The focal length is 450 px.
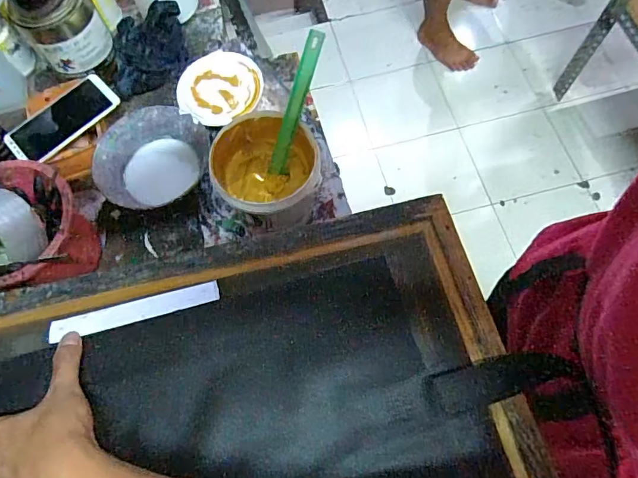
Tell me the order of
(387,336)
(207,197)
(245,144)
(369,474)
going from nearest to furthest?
(369,474) → (387,336) → (245,144) → (207,197)

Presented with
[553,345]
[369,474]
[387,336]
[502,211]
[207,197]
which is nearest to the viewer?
[369,474]

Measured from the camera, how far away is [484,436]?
38.1cm

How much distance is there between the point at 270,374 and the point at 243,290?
8.3 centimetres

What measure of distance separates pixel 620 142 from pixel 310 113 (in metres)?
1.296

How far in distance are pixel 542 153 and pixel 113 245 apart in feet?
4.613

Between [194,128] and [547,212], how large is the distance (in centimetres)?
124.2

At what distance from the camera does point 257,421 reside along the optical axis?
1.254ft

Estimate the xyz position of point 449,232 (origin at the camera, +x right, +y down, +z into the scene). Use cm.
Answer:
(12.9, -0.7, 45.2)

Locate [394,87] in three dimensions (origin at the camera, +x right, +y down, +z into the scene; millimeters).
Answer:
(256, -519, 1547)

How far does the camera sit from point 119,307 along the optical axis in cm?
42.1

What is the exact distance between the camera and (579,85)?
1583 mm

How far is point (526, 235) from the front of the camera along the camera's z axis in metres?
1.451

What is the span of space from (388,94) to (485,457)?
4.452 ft

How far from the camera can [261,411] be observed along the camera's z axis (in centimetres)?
38.6

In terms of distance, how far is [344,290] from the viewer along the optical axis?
0.436m

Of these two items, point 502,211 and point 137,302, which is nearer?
point 137,302

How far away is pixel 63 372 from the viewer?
0.367 metres

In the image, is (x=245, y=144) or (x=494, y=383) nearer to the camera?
(x=494, y=383)

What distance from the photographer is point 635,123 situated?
1522 mm

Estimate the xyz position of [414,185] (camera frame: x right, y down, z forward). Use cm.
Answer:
(31.8, -18.1, 151.7)

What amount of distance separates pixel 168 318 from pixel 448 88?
57.69 inches

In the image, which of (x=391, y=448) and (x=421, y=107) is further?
(x=421, y=107)
